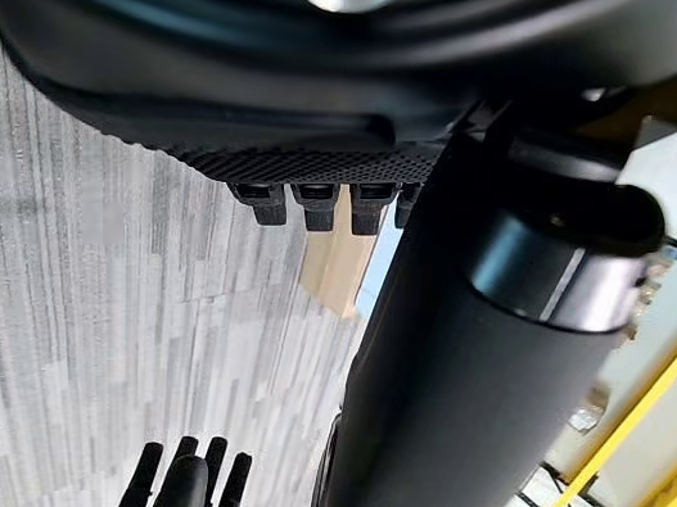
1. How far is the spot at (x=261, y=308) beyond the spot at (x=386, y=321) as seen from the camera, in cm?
About 110.5 centimetres
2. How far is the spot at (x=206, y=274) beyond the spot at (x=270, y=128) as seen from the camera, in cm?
About 88.7 centimetres
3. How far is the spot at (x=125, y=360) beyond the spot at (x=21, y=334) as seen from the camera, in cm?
About 18.4 centimetres
